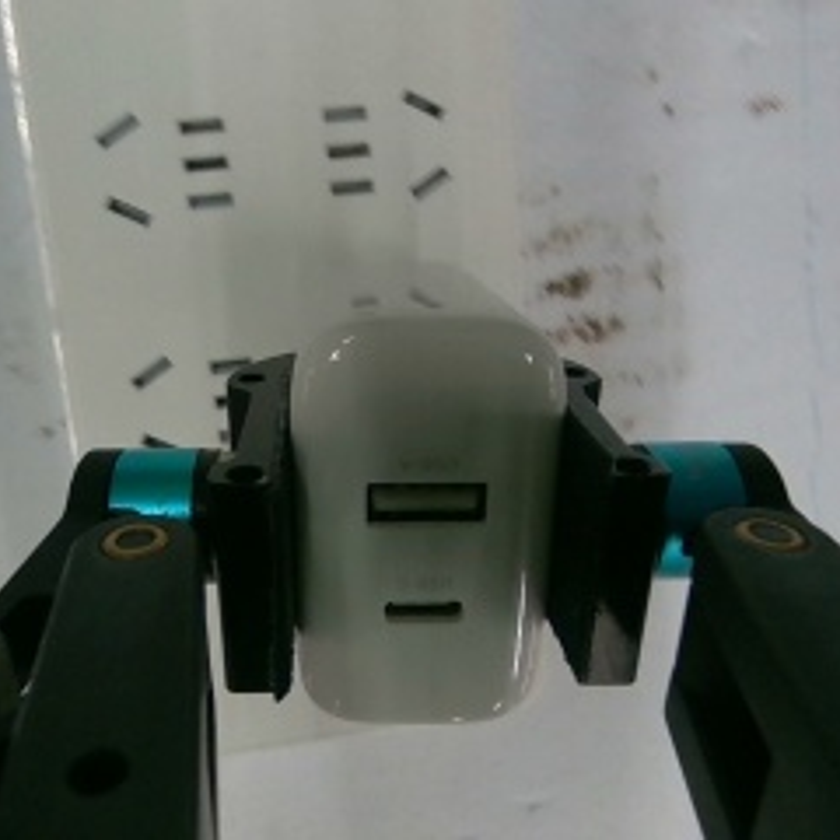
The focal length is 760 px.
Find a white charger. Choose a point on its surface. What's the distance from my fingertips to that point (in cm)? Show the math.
Where the fingertips would meet: pixel (391, 463), depth ~ 11.2 cm
White charger: pixel (428, 383), depth ~ 8.7 cm
Forward = object depth - fingertip depth = 8.7 - 11.2 = -2.5 cm
Right of the fingertips ~ 0.2 cm
Down from the fingertips ~ -1.1 cm
Straight-line distance = sqrt(forward**2 + right**2 + down**2) = sqrt((-2.5)**2 + 0.2**2 + (-1.1)**2) = 2.7 cm
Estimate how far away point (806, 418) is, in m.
0.183
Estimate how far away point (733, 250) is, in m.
0.175
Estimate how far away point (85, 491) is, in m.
0.088
